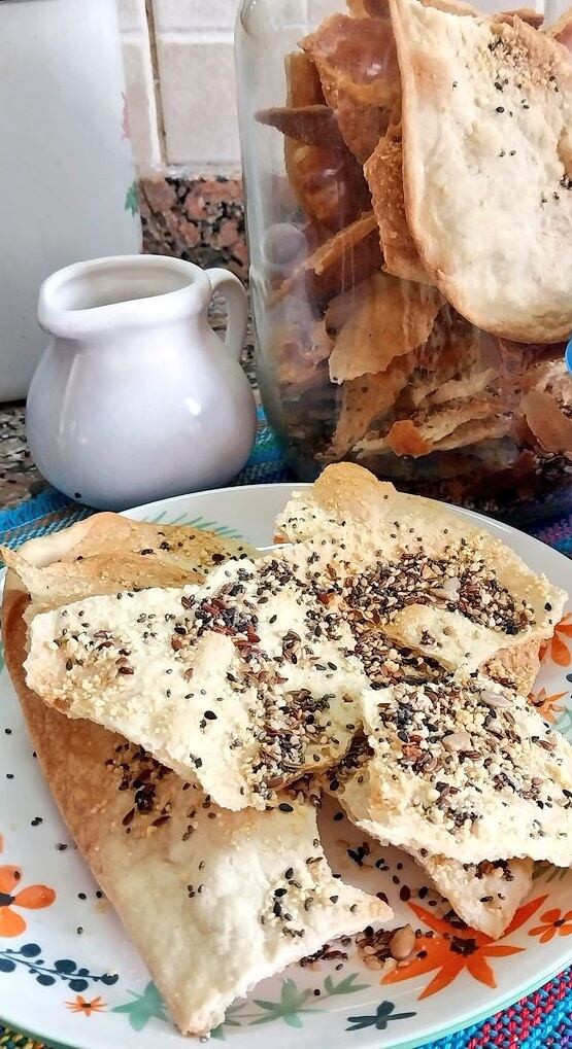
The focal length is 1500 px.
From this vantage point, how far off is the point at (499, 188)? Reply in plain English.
The camera is separated from the point at (499, 188) by 48.7 cm.

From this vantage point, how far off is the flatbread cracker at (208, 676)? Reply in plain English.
The camera is separated from the flatbread cracker at (208, 676) by 43.2 cm.

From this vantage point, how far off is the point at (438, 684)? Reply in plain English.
The camera is separated from the point at (438, 684) by 43.8 cm.

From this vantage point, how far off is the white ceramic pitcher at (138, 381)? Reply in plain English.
The camera is separated from the white ceramic pitcher at (138, 381) by 55.8 cm.

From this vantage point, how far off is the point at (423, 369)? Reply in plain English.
The camera is separated from the point at (423, 369) by 52.6 cm.

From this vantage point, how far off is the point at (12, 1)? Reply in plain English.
The camera is separated from the point at (12, 1) by 58.6 cm.

